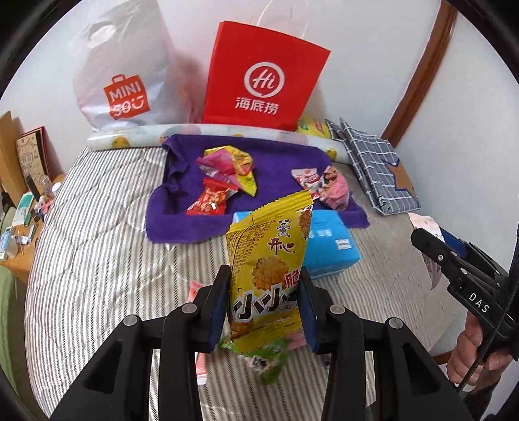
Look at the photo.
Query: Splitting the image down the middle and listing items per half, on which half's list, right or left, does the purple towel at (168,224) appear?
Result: Left
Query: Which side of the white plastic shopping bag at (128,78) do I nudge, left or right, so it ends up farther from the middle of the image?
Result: Right
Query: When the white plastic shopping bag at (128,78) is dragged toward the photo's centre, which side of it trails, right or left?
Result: Left
